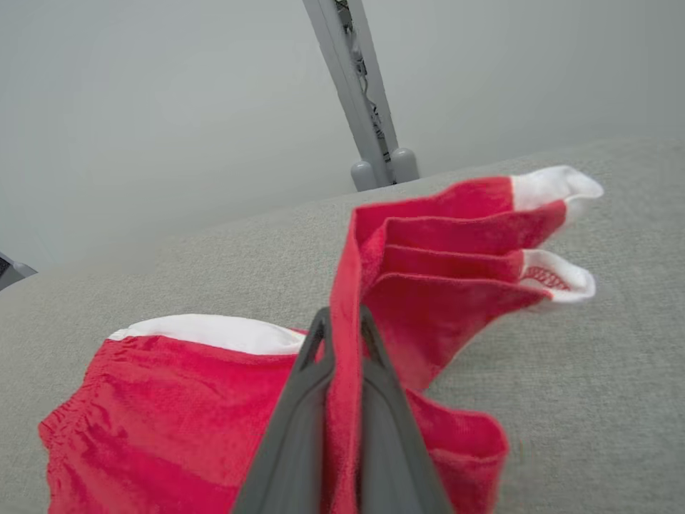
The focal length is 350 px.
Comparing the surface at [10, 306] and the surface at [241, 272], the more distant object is the surface at [10, 306].
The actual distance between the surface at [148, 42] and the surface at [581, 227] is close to 57.3 centimetres.
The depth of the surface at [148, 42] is 49.6 centimetres.
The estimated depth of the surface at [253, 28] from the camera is 47.6 centimetres.
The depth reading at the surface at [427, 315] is 13.4 centimetres.
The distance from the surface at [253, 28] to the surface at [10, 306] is 48.9 centimetres.
